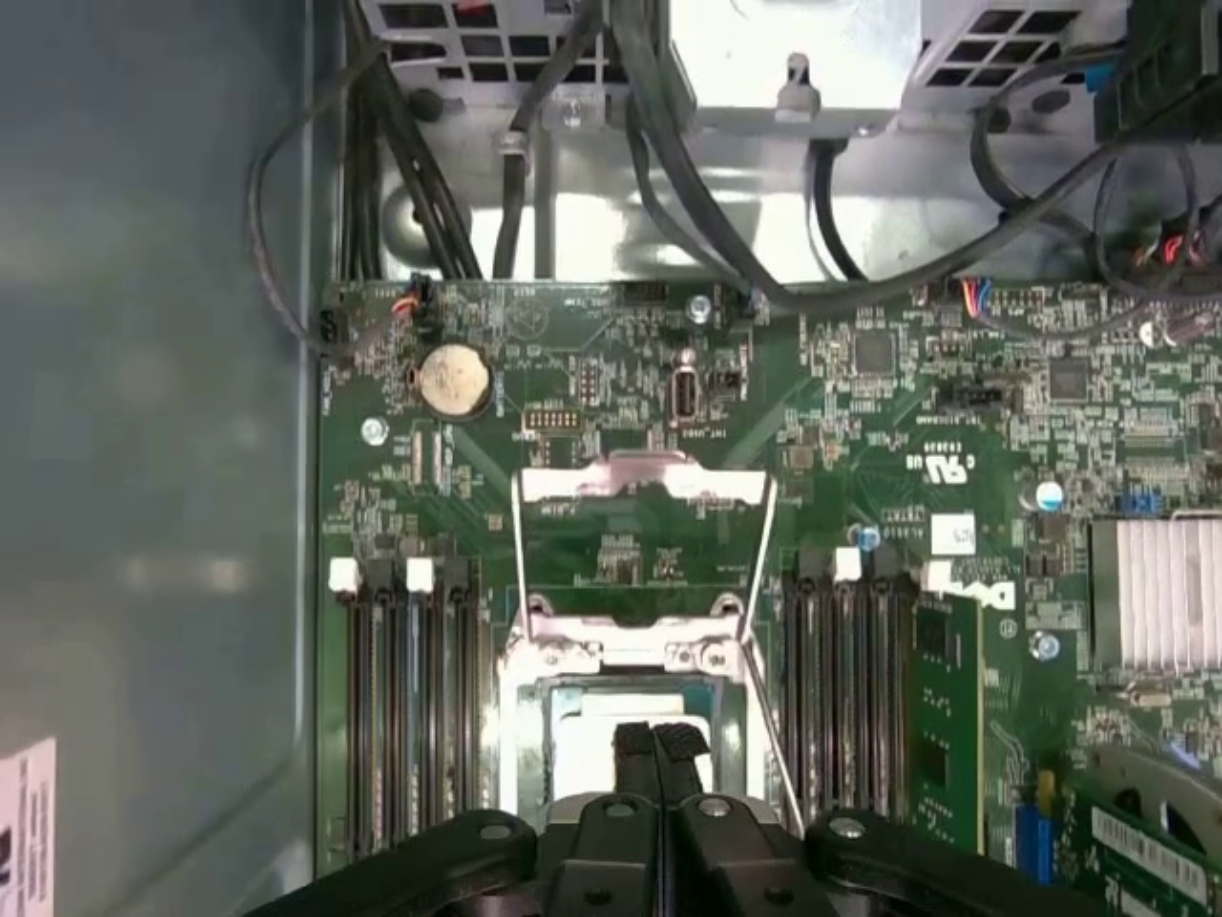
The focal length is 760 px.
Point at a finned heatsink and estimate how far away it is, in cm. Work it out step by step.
Pixel: (1156, 568)
Endpoints: (1157, 520), (1157, 671)
Span in pixels = 671 - 520 = 151 px
Real span ≈ 4.3 cm
Depth = focal length × real span / span in pixels = 760 × 4.3 / 151 = 21.6 cm
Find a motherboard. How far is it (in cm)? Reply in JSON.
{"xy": [951, 524], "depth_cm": 22.0}
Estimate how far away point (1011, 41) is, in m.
0.208
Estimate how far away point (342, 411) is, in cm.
21.9
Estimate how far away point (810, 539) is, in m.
0.220
